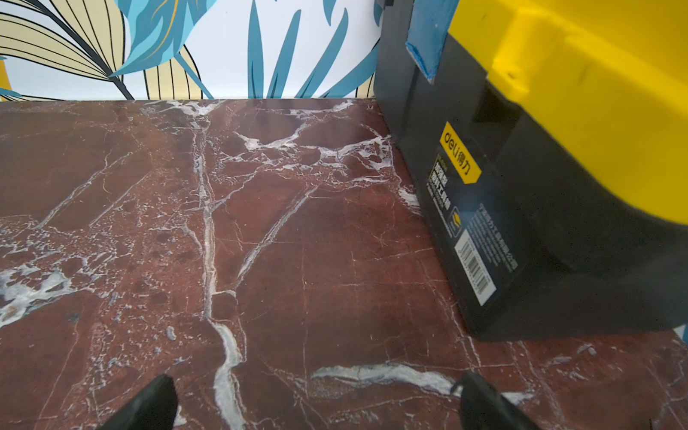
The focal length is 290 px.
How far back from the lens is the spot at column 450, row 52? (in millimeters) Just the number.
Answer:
187
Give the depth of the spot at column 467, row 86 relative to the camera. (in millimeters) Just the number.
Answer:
172
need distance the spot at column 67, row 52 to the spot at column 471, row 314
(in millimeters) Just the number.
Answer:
520
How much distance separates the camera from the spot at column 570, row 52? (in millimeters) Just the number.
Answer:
110
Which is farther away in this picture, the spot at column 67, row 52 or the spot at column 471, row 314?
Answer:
spot at column 67, row 52
